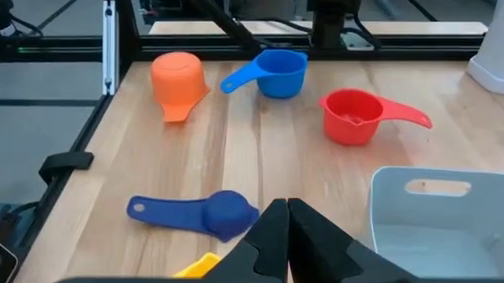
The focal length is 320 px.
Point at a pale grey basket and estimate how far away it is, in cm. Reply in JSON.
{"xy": [488, 233], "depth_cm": 30.3}
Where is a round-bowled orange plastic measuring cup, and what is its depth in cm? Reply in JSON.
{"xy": [179, 87], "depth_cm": 46.1}
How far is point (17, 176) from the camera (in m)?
1.504
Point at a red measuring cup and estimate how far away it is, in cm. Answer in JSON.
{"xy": [355, 109], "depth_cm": 43.4}
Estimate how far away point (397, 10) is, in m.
2.940
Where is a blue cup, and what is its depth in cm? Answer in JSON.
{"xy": [288, 63], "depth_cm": 51.0}
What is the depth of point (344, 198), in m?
0.358
